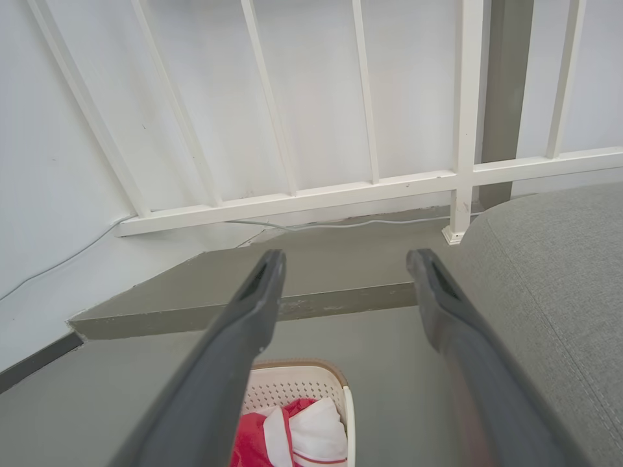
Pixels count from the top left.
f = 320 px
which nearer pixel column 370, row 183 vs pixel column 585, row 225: pixel column 585, row 225
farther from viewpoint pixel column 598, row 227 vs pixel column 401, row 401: pixel column 401, row 401
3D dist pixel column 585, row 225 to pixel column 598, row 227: 1.2 cm
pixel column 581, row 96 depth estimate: 66.3 cm
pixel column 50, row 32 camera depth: 62.7 cm
